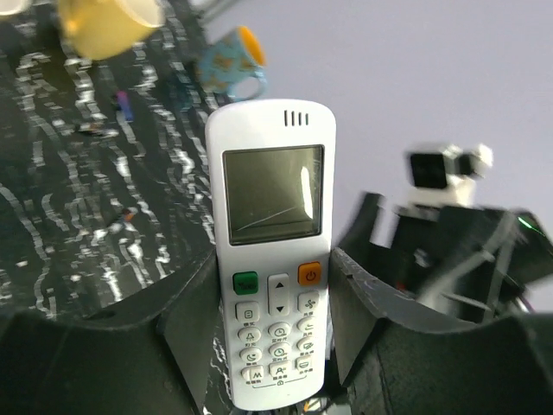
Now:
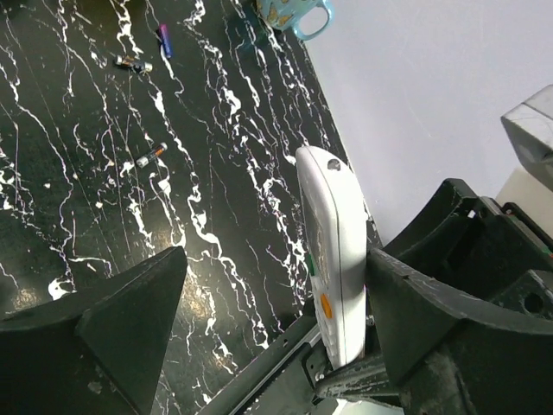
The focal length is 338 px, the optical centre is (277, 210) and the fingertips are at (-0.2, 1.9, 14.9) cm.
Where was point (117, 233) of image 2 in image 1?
[94, 305]
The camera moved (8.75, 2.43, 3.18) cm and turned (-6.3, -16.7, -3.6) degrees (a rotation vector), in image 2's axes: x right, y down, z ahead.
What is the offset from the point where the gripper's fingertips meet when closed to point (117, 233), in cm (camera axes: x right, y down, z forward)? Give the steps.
In image 1: (94, 305)
Lens distortion: small
With the camera's turn undone = (94, 305) rotated by (6.3, 16.7, 3.6) degrees = (206, 251)
Disparity in x = 206 − 117 = 89 px
Pixels from centre = 206 − 277 = -71 px
Depth = (focal length × move right − pixels from centre × move ahead) / disparity = (338 × 8.75 − (-71) × 3.18) / 89 = (2957.5 − (-225.78)) / 89 = 3183.28 / 89 = 35.8 cm
Right of the camera ≈ -17.2 cm
Down from the camera ≈ 2.4 cm
From the fingertips = (right, down, depth) − fingertips = (-17.2, 2.4, 35.8) − (-0.2, 1.9, 14.9) = (-17.0, 0.5, 20.9) cm
Between the fingers? no
